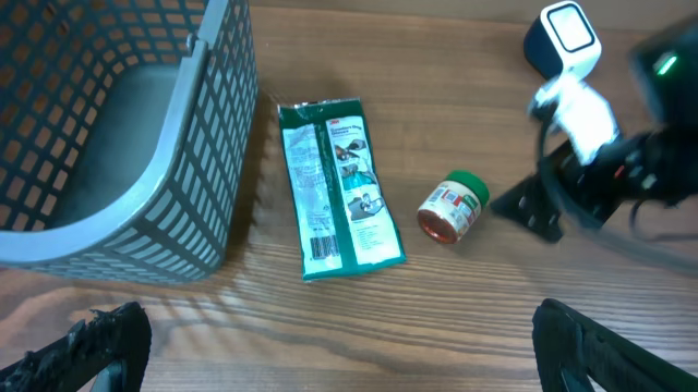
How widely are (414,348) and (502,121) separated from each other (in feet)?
1.299

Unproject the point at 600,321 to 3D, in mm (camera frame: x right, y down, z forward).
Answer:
(324, 162, 453)

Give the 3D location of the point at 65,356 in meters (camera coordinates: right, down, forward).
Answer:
(-0.052, 0.030, 0.065)

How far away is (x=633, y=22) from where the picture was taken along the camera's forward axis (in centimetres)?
69.9

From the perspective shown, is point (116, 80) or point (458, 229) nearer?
point (458, 229)

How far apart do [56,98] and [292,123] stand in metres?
0.317

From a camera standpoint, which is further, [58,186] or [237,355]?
[58,186]

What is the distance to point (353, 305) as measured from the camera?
0.454 m

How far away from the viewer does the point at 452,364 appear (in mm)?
427

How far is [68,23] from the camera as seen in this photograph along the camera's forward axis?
0.476 meters

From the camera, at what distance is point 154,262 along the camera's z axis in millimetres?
312

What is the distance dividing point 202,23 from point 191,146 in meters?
0.097

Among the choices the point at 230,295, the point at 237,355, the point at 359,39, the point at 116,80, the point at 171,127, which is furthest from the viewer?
the point at 359,39

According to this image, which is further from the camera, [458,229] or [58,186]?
[58,186]

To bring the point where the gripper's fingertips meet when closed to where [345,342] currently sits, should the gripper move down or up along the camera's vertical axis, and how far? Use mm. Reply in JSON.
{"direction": "down", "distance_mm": 146}

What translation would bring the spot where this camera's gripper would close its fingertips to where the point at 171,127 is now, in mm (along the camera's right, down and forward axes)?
(-112, -78, 129)

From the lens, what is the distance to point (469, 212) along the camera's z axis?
0.448 m

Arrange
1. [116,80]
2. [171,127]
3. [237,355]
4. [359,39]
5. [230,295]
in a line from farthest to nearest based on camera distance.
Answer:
[359,39] → [116,80] → [230,295] → [237,355] → [171,127]

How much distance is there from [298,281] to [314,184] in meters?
0.139

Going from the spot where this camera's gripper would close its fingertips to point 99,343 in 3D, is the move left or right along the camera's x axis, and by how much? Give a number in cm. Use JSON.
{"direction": "left", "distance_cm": 5.0}

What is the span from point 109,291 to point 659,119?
1.963 ft

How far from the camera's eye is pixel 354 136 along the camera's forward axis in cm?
54.9

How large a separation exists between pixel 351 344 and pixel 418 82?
0.449 m

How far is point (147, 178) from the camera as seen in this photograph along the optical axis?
0.207 m

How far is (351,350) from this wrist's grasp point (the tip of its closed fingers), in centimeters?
36.9

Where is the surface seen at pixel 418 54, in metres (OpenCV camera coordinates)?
(0.128, -0.266, 0.660)

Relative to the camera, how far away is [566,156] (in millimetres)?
317
